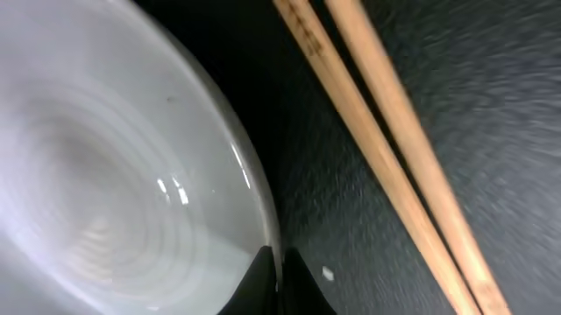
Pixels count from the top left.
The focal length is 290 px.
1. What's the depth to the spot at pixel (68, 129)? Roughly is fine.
The camera is 12 cm from the spot at pixel (68, 129).
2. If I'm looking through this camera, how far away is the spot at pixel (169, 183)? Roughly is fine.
Maybe 11 cm.
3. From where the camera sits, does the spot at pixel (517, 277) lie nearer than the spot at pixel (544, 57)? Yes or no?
no
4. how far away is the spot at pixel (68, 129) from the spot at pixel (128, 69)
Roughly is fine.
Close to 4 cm.
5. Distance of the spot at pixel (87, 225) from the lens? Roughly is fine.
That's 13 cm.
